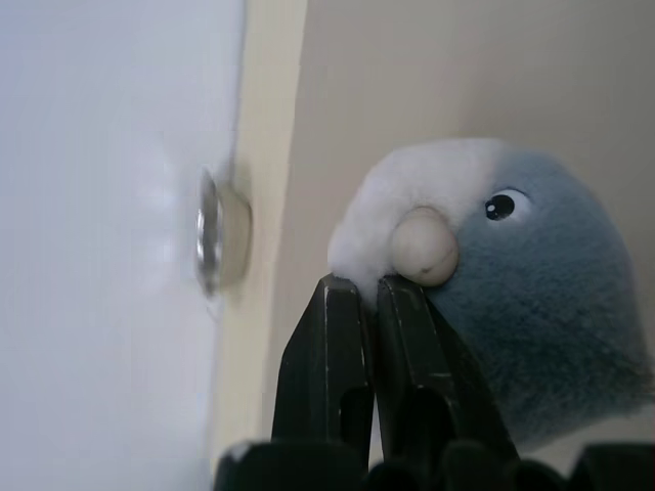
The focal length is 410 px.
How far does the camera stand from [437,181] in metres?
0.096

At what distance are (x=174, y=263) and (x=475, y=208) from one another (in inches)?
20.99

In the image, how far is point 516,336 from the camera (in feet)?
0.271

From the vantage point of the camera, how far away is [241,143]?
21.44 inches

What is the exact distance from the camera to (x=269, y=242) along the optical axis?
1.380ft

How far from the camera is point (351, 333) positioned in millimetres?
70

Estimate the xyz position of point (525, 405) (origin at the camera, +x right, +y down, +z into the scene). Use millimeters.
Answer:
(39, 32, 81)

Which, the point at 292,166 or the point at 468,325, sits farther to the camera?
the point at 292,166

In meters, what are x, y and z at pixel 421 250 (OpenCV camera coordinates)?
(0.020, 0.000, 0.088)

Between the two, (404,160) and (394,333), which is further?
(404,160)

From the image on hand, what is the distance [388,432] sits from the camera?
6.7 centimetres

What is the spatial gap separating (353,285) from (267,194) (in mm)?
357

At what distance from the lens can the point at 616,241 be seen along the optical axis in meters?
0.083

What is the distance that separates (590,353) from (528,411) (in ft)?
0.055

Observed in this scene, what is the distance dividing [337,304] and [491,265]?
3.5cm

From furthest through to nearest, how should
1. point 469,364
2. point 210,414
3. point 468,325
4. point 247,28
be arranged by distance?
point 210,414 > point 247,28 > point 468,325 > point 469,364

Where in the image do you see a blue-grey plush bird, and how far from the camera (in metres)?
[532, 307], 0.082 metres

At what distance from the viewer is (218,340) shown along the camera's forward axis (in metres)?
0.626
